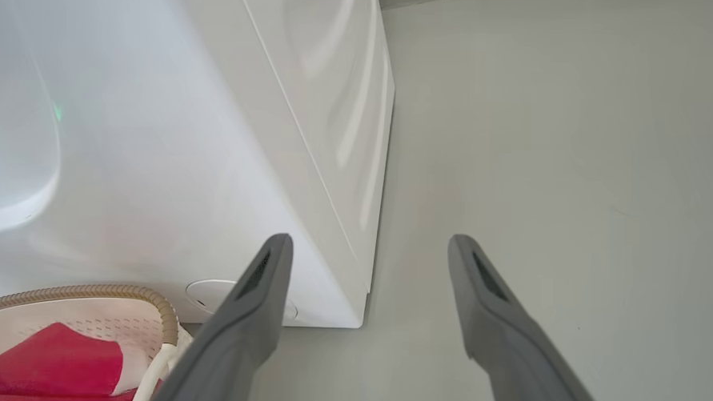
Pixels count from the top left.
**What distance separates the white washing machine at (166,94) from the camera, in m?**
0.204 metres

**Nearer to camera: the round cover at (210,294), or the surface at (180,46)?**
The surface at (180,46)

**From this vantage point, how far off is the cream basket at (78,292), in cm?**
39.3 centimetres

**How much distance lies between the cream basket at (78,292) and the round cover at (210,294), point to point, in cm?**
13.5 centimetres

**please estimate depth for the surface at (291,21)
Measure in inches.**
11.1 inches

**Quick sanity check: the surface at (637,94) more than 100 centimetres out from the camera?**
No

